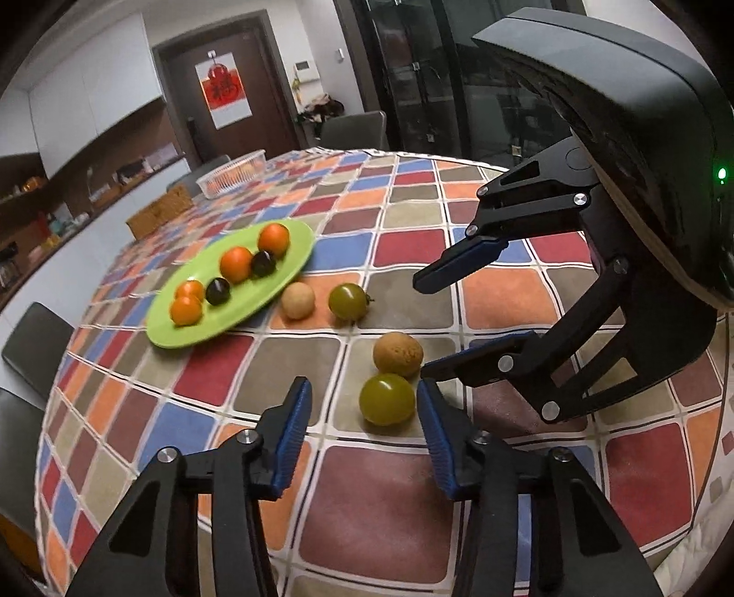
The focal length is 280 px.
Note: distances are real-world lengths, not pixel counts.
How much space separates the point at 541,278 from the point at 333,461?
0.200 meters

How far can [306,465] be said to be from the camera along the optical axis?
133 mm

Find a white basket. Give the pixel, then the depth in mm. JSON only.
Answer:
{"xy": [232, 175], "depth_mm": 746}

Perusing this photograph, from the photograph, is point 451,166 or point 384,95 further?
point 384,95

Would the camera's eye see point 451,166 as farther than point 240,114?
No

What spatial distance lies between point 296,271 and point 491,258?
16.1 centimetres

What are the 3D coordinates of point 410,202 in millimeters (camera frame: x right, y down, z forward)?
(60, -142, 343)

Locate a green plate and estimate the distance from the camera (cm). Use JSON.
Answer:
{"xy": [294, 250], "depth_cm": 28.0}

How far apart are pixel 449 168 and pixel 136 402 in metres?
0.548

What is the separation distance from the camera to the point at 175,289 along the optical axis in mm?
299

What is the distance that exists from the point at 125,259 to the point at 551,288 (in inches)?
40.48

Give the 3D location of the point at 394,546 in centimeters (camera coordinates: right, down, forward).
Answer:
(1.3, 10.4, 9.4)

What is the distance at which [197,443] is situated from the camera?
0.153m

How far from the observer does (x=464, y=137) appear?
1.242 m

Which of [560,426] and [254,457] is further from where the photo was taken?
[560,426]

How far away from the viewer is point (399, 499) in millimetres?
110

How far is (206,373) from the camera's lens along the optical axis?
7.88 inches

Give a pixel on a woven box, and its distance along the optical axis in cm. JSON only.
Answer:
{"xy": [158, 214], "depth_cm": 73.5}

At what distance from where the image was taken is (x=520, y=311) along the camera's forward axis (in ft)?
0.575

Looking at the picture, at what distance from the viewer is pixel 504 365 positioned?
100 mm
